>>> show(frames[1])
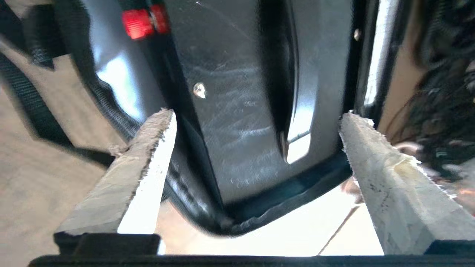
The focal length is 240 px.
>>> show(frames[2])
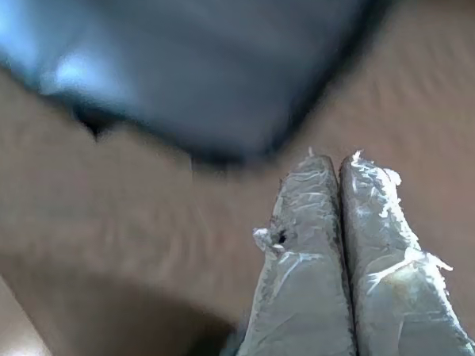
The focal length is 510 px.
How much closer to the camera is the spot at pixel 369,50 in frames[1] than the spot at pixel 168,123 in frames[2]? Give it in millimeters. 123 millimetres
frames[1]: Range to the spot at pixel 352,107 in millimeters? Around 263 millimetres
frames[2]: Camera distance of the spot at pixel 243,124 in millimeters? Around 349 millimetres
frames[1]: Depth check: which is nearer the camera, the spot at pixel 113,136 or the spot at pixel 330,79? The spot at pixel 330,79
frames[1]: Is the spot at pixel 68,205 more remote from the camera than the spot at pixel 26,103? Yes
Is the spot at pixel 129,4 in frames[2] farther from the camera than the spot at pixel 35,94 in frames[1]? Yes
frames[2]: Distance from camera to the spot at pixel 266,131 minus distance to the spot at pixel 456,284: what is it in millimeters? Around -140 millimetres
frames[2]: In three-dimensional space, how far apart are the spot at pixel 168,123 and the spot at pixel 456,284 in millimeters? Around 323 millimetres
